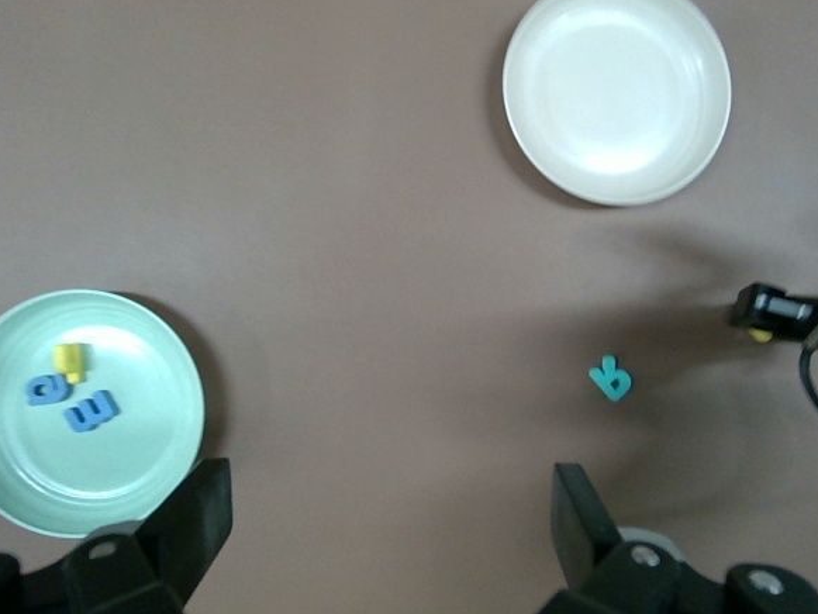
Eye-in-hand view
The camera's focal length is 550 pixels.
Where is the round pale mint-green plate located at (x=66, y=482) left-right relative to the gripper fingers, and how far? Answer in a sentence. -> Measured left/right from the fingertips, the round pale mint-green plate located at (x=66, y=482) sits 292 mm left.
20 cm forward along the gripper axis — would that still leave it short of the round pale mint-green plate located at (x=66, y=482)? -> Yes
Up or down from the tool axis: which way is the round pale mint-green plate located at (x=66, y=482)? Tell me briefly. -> You'd move down.
